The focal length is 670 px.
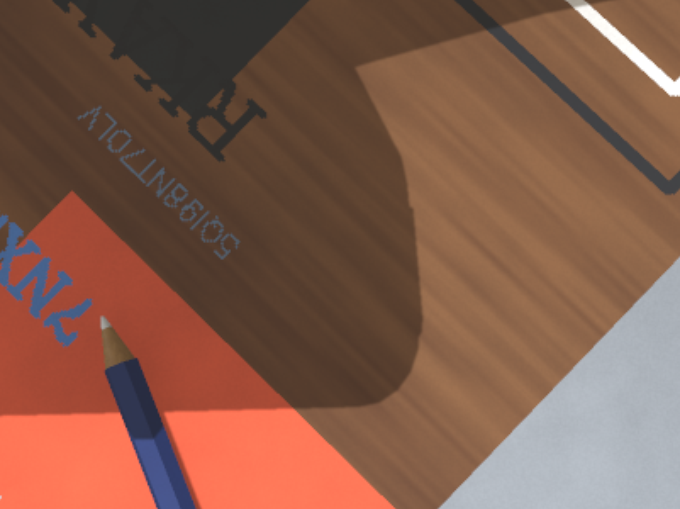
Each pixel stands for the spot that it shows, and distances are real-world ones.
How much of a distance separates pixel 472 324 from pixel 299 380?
5.3 centimetres

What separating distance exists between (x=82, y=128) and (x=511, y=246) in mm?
132

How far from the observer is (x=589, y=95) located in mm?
203

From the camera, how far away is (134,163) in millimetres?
204

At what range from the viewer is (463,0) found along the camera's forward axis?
8.18 inches

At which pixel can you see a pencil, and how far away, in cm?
[168, 489], 18.2 cm

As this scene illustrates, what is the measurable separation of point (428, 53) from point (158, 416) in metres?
0.132

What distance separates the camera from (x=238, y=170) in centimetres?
20.3

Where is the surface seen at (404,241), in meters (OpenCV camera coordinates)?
(0.019, -0.004, 0.199)

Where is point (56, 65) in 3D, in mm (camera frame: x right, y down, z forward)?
(-85, -57, 209)

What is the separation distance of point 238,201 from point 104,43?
63mm

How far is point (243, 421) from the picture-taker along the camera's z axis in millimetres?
193

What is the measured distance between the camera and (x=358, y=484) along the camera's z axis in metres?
0.190

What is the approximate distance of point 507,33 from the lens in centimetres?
20.6

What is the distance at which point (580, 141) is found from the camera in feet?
0.660
